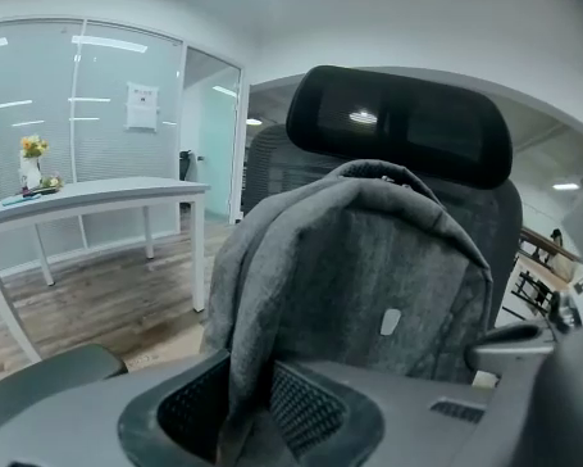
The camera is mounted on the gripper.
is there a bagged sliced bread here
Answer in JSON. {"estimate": false}
Which one is deeper in the image, the surface at (309, 150) or the white desk at pixel (80, 200)? Answer in JSON. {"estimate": "white desk at pixel (80, 200)"}
